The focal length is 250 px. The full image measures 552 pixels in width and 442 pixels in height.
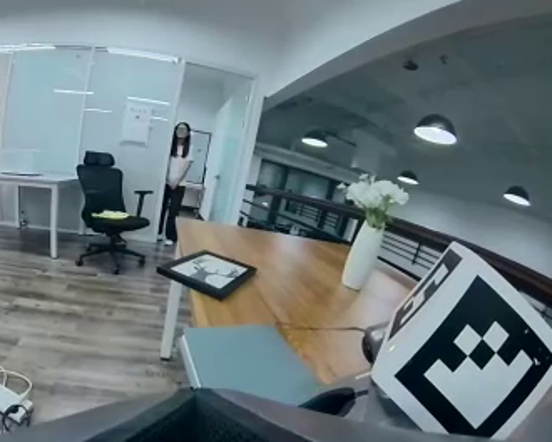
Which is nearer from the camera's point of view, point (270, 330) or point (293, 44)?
point (270, 330)

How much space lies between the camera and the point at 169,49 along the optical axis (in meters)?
2.705

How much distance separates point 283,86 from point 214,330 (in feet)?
10.433

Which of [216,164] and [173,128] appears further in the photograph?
[216,164]

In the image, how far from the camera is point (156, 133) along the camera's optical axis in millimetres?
2847

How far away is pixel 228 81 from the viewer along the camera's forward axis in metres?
3.389

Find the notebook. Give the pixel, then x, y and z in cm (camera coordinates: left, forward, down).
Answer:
(248, 357), at (2.7, 29.3, 17.1)

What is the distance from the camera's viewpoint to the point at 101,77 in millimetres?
2425

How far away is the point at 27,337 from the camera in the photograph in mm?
813

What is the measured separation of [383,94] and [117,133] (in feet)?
13.122

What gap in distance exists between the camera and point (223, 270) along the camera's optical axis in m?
0.557

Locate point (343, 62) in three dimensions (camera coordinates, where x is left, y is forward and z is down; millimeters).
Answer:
(-642, 2174, -1359)

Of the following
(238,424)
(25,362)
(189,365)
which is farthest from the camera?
(25,362)

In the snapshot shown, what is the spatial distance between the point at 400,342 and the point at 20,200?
3.737 m

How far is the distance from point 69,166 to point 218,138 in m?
2.443

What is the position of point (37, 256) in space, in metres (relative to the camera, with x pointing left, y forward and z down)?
(2.159, 1.641, 0.252)

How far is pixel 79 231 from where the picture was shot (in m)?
2.454

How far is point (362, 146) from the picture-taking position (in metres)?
5.585
